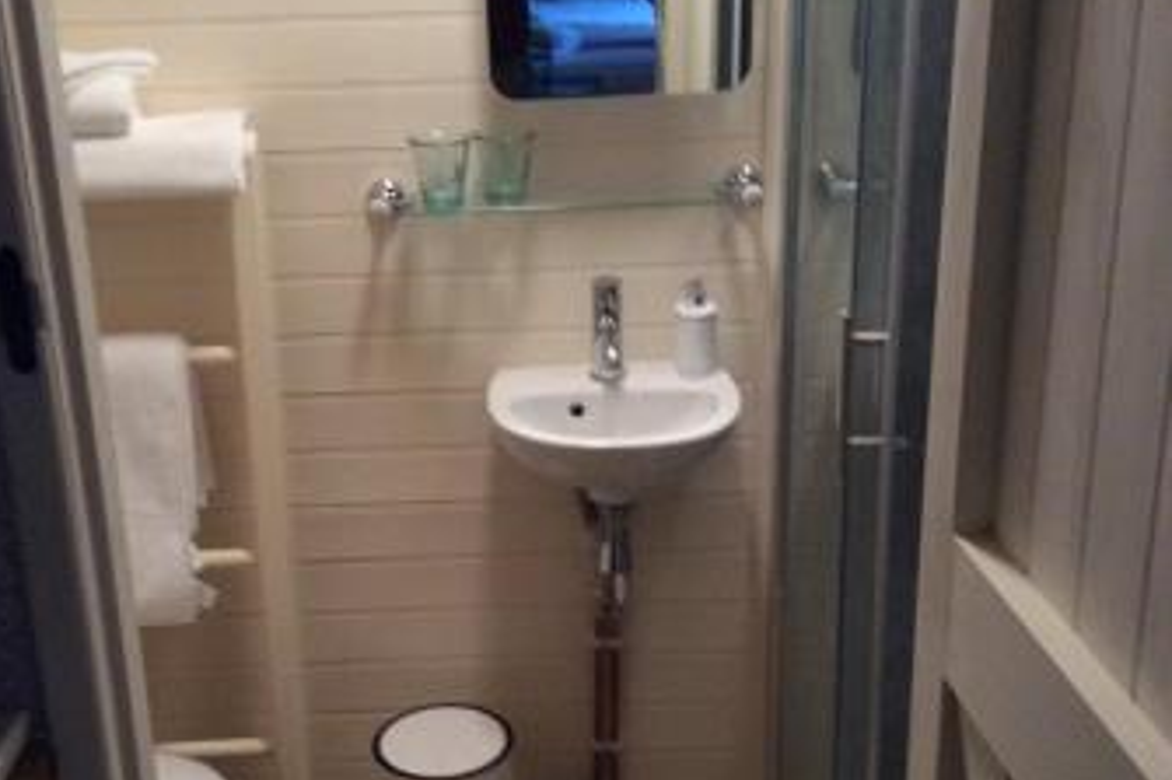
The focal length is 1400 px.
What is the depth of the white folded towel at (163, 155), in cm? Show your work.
Endpoints: (73, 159), (253, 147)
True span ≈ 27.5 cm
Span in pixels = √((253 − 73)² + (159 − 147)²) = 180 px
Depth = focal length × true span ÷ span in pixels = 1400 × 27.5 ÷ 180 = 213.9 cm
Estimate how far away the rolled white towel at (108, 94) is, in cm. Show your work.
Endpoints: (61, 65), (157, 65)
True span ≈ 14.8 cm
Span in pixels = 157 − 61 = 96 px
Depth = focal length × true span ÷ span in pixels = 1400 × 14.8 ÷ 96 = 215.8 cm
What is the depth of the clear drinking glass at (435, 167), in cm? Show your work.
Endpoints: (439, 130), (439, 214)
True span ≈ 14.2 cm
Span in pixels = 214 − 130 = 84 px
Depth = focal length × true span ÷ span in pixels = 1400 × 14.2 ÷ 84 = 236.7 cm
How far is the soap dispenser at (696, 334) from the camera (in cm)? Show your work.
Endpoints: (696, 278), (697, 377)
True span ≈ 17.2 cm
Span in pixels = √((697 − 696)² + (377 − 278)²) = 99 px
Depth = focal length × true span ÷ span in pixels = 1400 × 17.2 ÷ 99 = 243.2 cm
